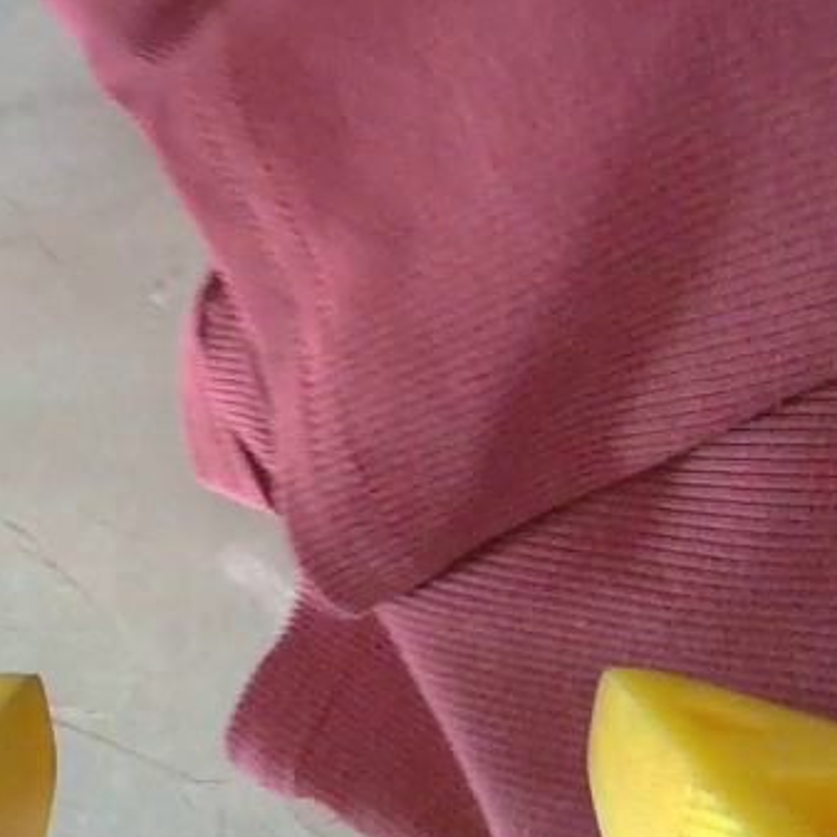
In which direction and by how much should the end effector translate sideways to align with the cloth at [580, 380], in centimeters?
right by 3 centimeters
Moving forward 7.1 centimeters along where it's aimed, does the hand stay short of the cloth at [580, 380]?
no
